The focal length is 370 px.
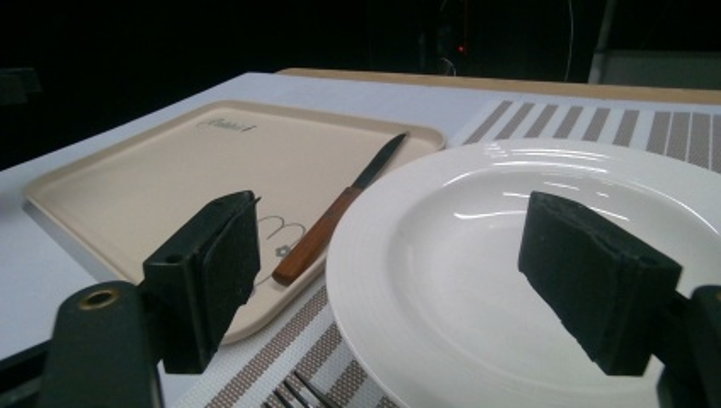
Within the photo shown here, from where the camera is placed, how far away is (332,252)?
19.0 cm

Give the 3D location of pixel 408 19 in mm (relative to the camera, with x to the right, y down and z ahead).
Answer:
(216, -809, 1616)

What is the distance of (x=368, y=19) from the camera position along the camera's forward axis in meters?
1.448

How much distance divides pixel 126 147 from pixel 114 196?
12.8 centimetres

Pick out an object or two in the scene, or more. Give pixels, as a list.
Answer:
- knife [337, 218]

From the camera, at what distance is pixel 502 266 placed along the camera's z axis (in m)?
0.203

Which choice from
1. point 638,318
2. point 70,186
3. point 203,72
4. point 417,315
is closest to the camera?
point 638,318

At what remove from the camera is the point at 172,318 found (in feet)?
0.220

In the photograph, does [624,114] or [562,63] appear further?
[562,63]

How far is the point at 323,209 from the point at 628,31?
1.566m

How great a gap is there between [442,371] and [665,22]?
1.638 meters

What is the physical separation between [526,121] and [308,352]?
0.965ft

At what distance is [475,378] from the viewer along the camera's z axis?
5.30 inches

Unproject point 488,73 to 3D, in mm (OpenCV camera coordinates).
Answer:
(630, -634, 1800)

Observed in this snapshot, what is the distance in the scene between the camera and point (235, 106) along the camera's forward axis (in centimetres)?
52.2

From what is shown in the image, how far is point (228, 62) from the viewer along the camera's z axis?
915 millimetres

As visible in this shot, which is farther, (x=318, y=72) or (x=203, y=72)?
(x=203, y=72)

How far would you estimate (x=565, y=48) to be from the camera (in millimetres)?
1480
